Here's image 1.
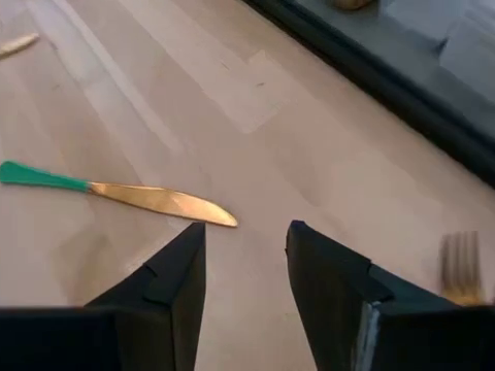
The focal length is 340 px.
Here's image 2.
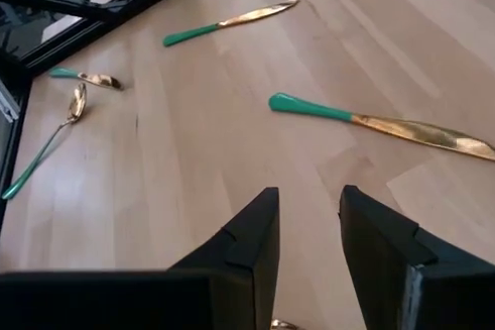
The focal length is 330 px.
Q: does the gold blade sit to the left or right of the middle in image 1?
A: left
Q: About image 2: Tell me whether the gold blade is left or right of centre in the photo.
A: right
